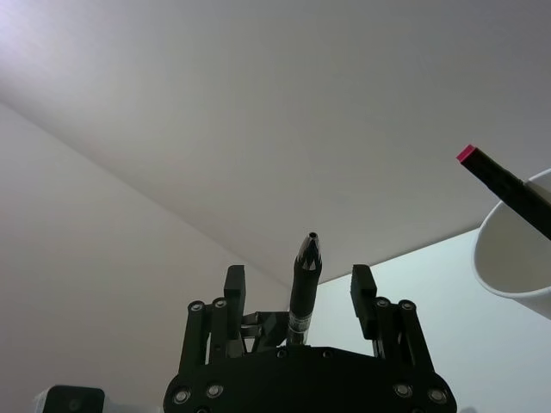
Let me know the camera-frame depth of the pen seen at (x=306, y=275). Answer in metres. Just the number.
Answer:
0.15
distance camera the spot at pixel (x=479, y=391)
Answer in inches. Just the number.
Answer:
11
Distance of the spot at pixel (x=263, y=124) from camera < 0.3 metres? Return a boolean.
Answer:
false
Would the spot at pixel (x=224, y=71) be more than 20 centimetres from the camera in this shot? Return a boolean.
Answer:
true
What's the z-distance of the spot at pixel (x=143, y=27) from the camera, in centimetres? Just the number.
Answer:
43
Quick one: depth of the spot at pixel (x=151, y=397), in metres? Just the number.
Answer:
0.75
